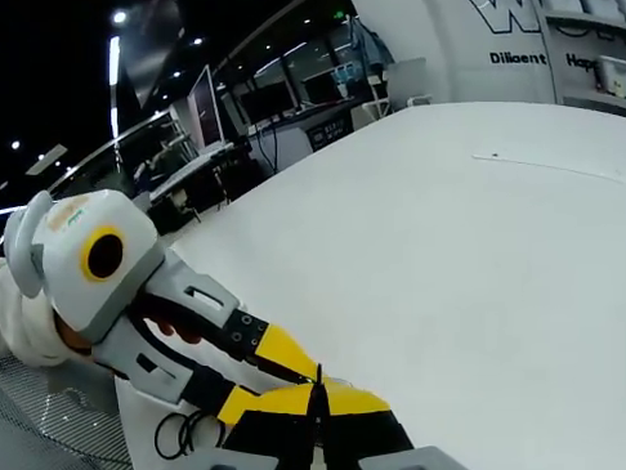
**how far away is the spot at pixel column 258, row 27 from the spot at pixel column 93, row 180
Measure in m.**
It comes to 3.73 m.

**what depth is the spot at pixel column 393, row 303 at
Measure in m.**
Approximately 0.20 m.

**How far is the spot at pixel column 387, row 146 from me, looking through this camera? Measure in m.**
Approximately 0.57 m.

